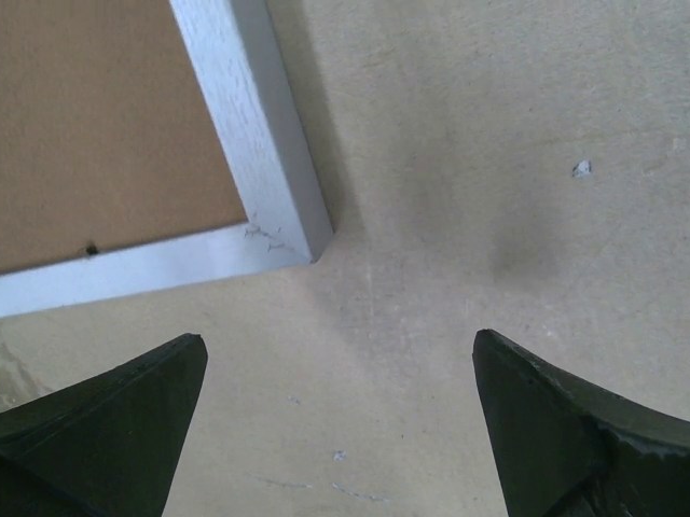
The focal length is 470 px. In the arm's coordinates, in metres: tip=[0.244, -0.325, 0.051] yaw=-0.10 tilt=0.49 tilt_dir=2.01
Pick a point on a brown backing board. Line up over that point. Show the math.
Brown backing board: pixel (63, 155)
Where the gripper would land: (369, 289)
Offset right in the image ≈ -0.108 m
Offset up in the image ≈ 0.051 m
Image right, in the arm's axes = (cos(yaw), sin(yaw)) = (cos(-0.10), sin(-0.10)) = (0.995, -0.100)
Image up, in the arm's axes = (-sin(yaw), cos(yaw)) = (0.100, 0.995)
Move = offset right · image right + offset up · image up = -0.108 · (0.995, -0.100) + 0.051 · (0.100, 0.995) = (-0.102, 0.062) m
New position = tip + move = (0.244, -0.325) + (-0.102, 0.062) = (0.142, -0.263) m
Length of the move = √((-0.102)² + 0.062²) = 0.119 m
Lined up before the move (within 0.02 m)? 0.119 ≥ 0.02, so no
